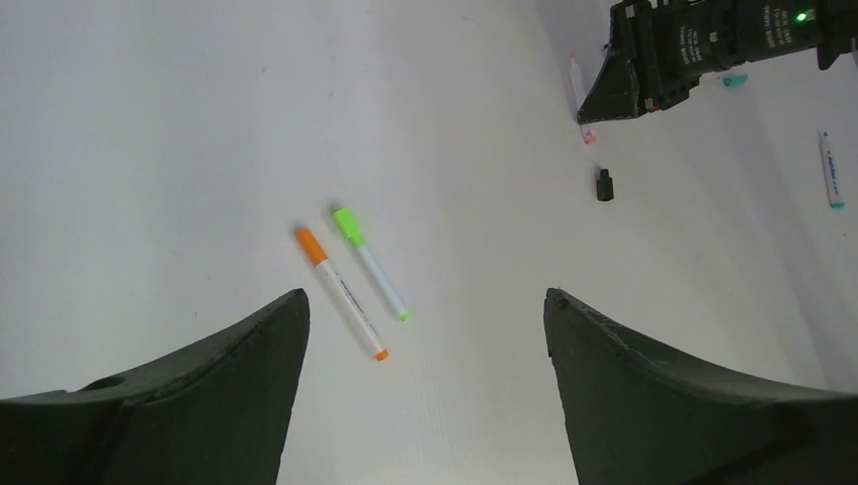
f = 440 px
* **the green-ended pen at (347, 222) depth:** 14.2 in
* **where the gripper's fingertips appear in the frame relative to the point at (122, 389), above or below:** Above
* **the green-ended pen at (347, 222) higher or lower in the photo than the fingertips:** Higher
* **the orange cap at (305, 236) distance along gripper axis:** 5.8 in
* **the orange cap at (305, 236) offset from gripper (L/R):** Left by 3.9 in
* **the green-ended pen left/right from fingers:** Left by 2.7 in
